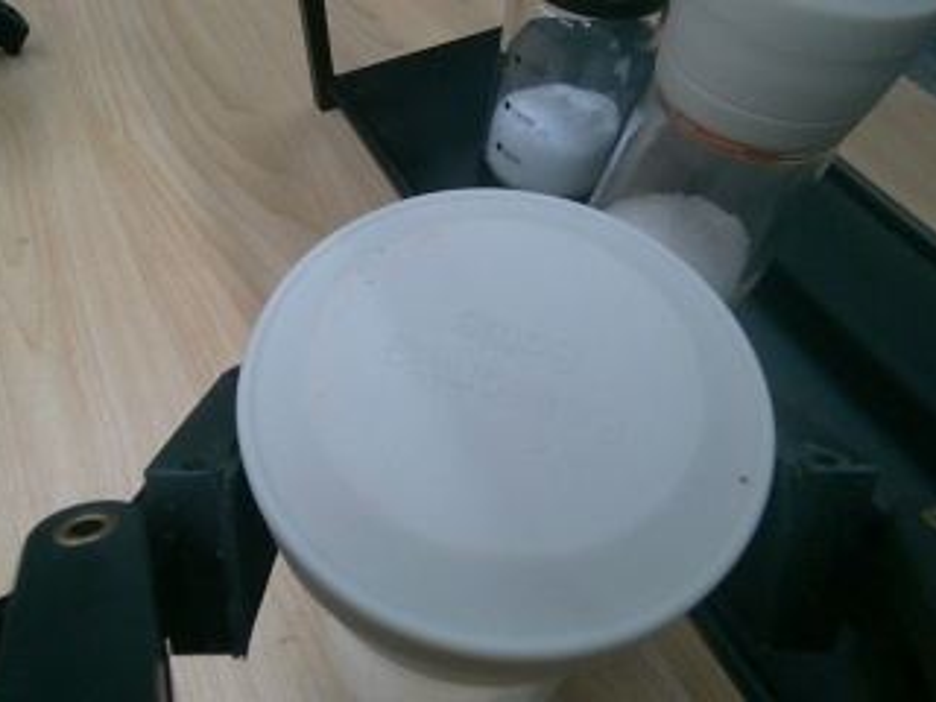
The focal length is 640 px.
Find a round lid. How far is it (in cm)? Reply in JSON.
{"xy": [507, 416], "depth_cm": 7.2}
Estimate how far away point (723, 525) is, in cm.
6.6
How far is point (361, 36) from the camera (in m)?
0.378
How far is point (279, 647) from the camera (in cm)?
20.2
